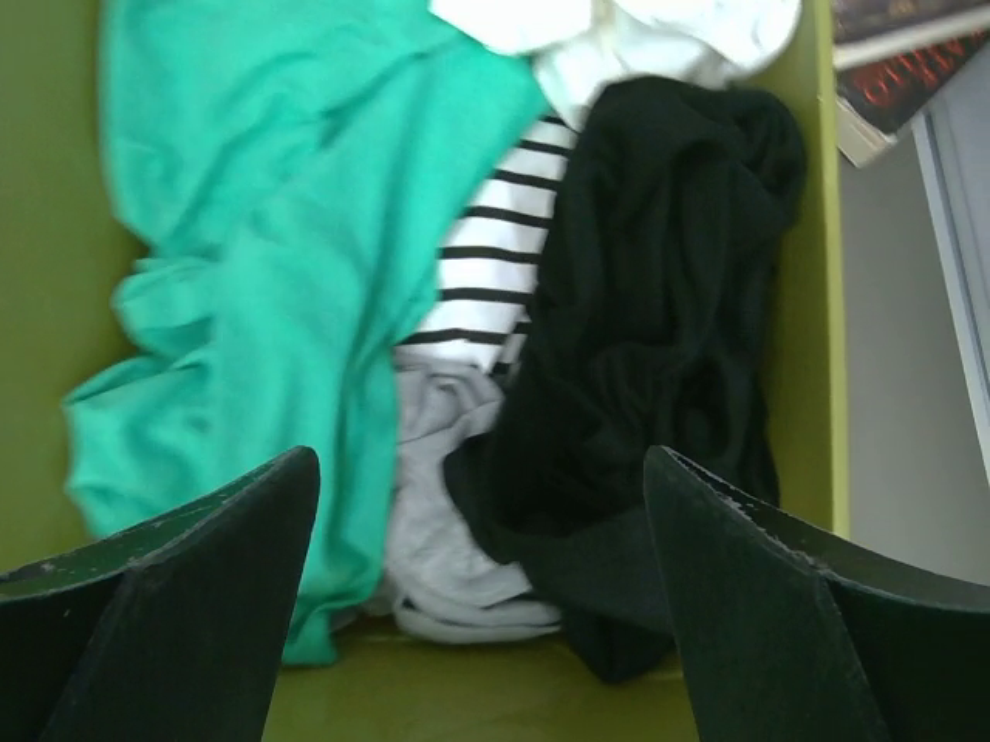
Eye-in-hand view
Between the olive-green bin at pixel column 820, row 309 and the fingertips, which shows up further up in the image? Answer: the olive-green bin at pixel column 820, row 309
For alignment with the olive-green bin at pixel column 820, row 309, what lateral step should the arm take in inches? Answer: right by 4.1
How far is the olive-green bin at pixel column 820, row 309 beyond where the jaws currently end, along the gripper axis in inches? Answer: 2.1
